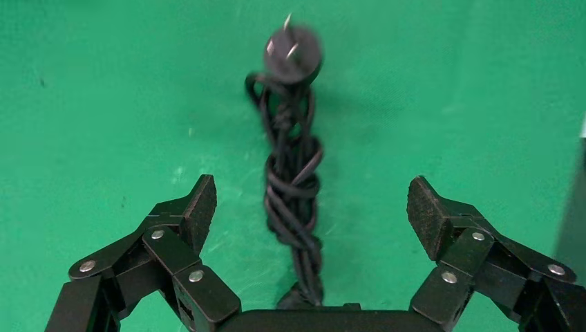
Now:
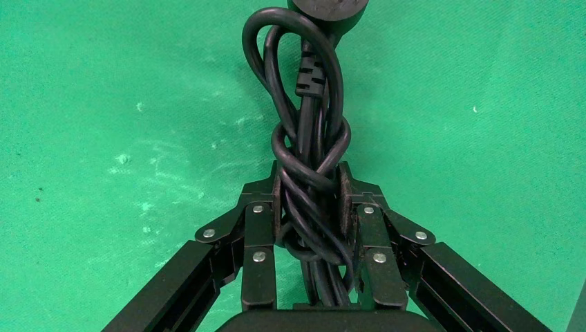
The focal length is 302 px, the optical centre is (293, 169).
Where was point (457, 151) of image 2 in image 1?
[437, 143]
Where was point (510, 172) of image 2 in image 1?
[483, 157]
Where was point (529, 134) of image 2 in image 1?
[496, 125]
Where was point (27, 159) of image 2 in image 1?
[113, 176]
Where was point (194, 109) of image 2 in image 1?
[230, 130]
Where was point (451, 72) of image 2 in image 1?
[425, 83]
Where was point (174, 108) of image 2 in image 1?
[216, 130]
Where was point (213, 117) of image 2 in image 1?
[245, 134]
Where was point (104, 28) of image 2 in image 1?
[163, 78]
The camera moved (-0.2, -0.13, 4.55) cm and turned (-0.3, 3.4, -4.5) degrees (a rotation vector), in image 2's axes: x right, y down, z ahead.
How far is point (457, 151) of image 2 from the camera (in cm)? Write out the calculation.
Same point in image 1: (437, 143)
Lens distortion: small
Corrected for the turn = (437, 143) rotated by (0.3, -3.4, 4.5) degrees = (417, 153)
Disparity in x = 417 - 457 = -40 px
Pixels from centre = 417 - 293 = 124 px
Depth = (focal length × move right - pixels from centre × move ahead) / disparity = (302 × (-0.2) - 124 × 4.55) / (-40) = (-60.4 - 564.2) / (-40) = -624.6 / (-40) = 15.6 cm
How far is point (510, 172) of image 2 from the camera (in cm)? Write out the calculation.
Same point in image 1: (483, 157)
Lens distortion: small
Corrected for the turn = (483, 157) rotated by (0.3, -3.4, 4.5) degrees = (459, 170)
Disparity in x = 459 - 510 = -51 px
Pixels from centre = 459 - 293 = 166 px
Depth = (focal length × move right - pixels from centre × move ahead) / disparity = (302 × (-0.2) - 166 × 4.55) / (-51) = (-60.4 - 755.3) / (-51) = -815.7 / (-51) = 16.0 cm
